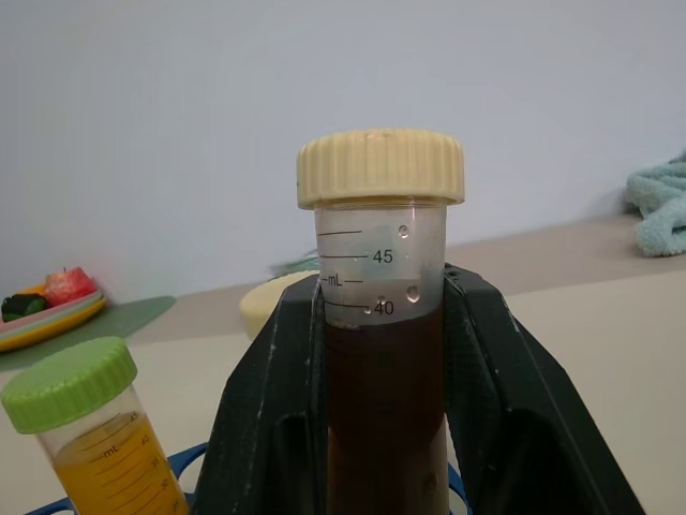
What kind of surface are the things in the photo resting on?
A pale, cream-coloured flat surface
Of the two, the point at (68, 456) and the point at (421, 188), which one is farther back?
the point at (68, 456)
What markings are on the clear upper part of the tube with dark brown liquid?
It has black measuring lines with numbers such as 40 and 45 and the letters mL.
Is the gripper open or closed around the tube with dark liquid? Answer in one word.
Closed
